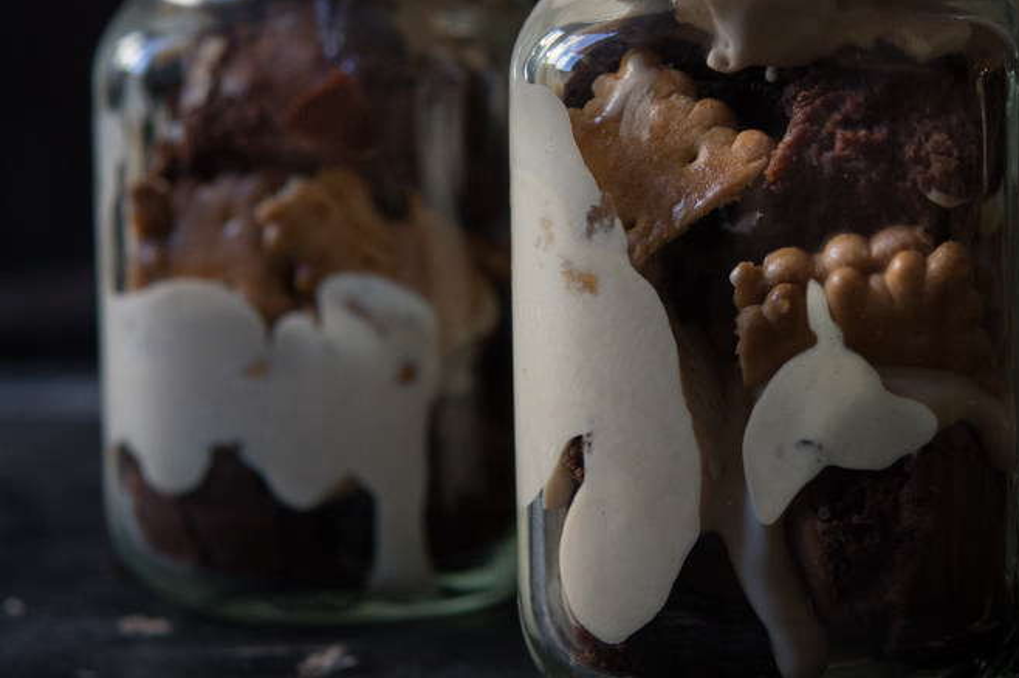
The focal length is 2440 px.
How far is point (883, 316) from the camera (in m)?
0.308
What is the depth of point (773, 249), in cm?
31.2
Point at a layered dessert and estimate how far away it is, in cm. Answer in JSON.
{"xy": [770, 223], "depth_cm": 31.3}
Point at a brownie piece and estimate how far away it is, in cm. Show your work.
Location: (253, 528)
Opposite edges: (129, 499), (373, 554)
Apparent span = sqrt((373 - 129)^2 + (554 - 499)^2) = 250 px
Physical span ≈ 3.9 cm
Depth = focal length * physical span / apparent span = 2440 * 3.9 / 250 = 38.1 cm
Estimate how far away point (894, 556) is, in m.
0.310
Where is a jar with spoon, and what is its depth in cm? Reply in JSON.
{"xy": [296, 169], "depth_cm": 38.3}
